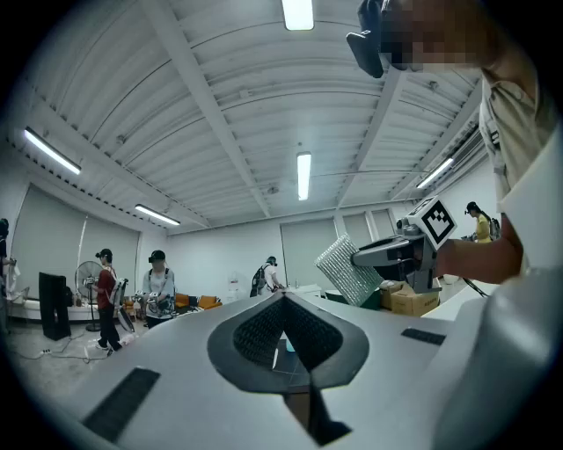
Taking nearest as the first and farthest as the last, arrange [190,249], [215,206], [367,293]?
[367,293]
[215,206]
[190,249]

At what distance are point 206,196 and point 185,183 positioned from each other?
1.882ft

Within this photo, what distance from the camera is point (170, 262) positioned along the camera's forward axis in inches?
147.14

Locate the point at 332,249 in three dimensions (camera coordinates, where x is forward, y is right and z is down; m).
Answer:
(0.247, 0.102, 0.045)

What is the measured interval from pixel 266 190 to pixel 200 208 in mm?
1791

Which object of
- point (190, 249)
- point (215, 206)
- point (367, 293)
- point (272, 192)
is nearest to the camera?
point (367, 293)

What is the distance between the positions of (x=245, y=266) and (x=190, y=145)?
3030 mm

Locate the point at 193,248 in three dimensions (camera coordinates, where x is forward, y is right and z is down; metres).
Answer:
(3.811, -2.777, 0.713)

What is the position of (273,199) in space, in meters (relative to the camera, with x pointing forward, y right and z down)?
(3.165, -0.178, -0.634)

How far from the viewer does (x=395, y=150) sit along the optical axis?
71.34 inches

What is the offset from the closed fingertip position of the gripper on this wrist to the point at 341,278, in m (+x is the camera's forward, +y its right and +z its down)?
(0.123, 0.110, 0.047)

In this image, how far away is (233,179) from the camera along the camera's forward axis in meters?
2.301

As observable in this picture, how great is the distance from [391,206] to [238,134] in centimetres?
456.7

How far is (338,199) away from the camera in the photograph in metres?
3.350

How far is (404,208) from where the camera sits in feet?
11.153

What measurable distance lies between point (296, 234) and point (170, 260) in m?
4.383

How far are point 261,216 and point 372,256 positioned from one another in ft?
11.569

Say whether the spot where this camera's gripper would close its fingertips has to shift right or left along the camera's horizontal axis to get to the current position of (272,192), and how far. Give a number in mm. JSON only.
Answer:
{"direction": "left", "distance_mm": 148}

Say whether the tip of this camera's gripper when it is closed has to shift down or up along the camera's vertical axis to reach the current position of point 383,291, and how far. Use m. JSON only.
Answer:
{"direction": "down", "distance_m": 1.385}

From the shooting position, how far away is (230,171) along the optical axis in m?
2.092

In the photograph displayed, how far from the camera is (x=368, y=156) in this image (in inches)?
68.11

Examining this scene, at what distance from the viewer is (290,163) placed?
2089 millimetres

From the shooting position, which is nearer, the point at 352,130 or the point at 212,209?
the point at 352,130

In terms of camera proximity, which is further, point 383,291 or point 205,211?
point 205,211

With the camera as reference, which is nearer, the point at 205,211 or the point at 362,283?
the point at 362,283

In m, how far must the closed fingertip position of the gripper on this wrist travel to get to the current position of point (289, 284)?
3.482

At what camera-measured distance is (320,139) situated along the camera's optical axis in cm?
167.1
